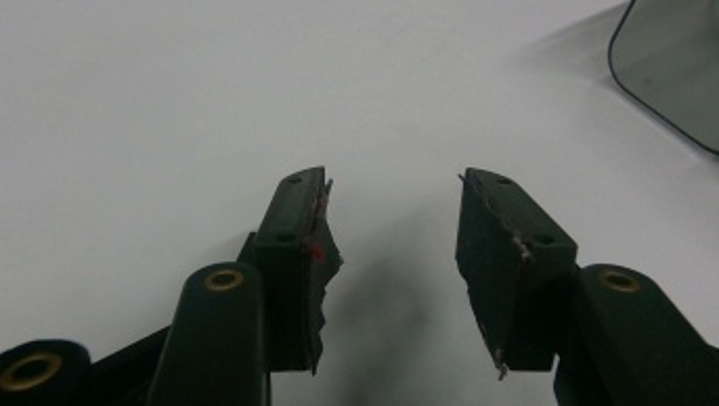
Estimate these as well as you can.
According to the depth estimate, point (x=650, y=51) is 143 millimetres from the camera.
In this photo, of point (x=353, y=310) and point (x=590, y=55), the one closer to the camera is point (x=353, y=310).
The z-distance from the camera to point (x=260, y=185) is 137 millimetres.
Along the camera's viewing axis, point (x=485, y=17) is 188 millimetres out.
